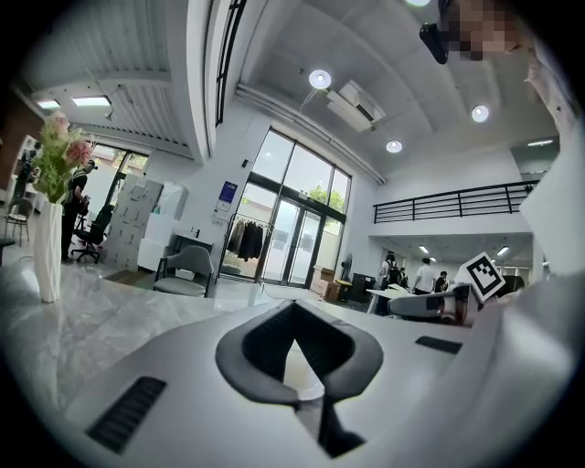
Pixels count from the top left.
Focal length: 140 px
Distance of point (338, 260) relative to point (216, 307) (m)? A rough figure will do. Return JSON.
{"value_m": 4.4}

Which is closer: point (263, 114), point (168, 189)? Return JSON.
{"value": "point (168, 189)"}

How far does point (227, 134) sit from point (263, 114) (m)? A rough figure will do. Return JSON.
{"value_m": 1.4}

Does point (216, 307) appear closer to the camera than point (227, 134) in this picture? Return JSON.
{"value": true}

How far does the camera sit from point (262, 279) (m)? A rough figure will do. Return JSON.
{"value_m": 3.5}

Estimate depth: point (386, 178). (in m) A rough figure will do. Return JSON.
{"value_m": 4.9}

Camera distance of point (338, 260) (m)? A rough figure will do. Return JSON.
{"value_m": 4.4}

